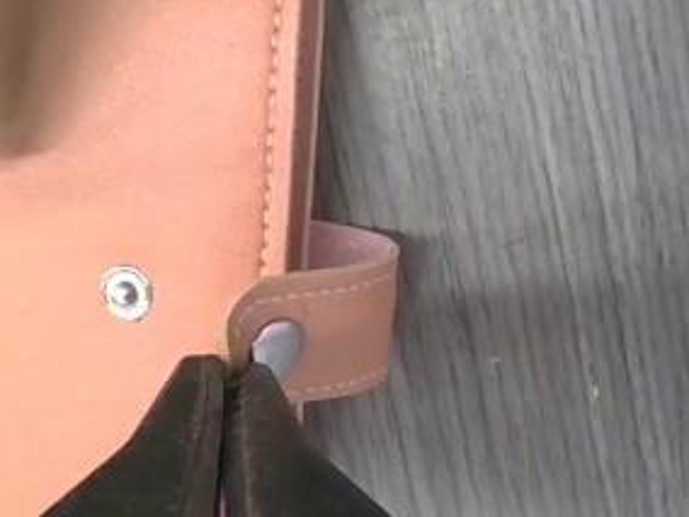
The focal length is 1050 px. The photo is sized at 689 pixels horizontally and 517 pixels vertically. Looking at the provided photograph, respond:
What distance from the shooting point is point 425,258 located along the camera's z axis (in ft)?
0.578

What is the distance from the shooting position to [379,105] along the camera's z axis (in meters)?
0.173

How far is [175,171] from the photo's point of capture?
16.2cm

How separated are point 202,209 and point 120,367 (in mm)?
31

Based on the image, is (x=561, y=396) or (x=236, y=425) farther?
(x=561, y=396)

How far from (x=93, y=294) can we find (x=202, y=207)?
0.025 m

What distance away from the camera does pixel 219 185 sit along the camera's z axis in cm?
16.1

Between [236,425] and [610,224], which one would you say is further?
[610,224]

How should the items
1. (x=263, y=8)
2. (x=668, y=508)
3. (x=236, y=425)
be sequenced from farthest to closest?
(x=668, y=508) → (x=263, y=8) → (x=236, y=425)

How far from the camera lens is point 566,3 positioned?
16.2 cm

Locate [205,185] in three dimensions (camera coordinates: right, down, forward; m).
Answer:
(-0.022, -0.011, 0.161)

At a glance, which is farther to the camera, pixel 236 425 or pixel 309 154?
pixel 309 154

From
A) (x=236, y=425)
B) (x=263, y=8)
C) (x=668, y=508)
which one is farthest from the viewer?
(x=668, y=508)

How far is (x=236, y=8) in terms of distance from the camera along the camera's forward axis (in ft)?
0.506

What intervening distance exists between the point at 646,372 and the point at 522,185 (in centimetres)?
3.5

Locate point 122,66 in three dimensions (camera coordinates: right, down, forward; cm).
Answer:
(-3.5, -3.0, 16.1)

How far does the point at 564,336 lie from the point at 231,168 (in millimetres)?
60

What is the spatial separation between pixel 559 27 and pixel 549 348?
0.051 m

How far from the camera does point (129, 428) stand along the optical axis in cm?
17.2

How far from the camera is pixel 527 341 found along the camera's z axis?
0.175 meters

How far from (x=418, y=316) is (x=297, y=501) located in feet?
0.289

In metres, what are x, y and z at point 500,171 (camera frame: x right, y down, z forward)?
(0.024, -0.014, 0.170)

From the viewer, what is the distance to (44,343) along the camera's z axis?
174 millimetres
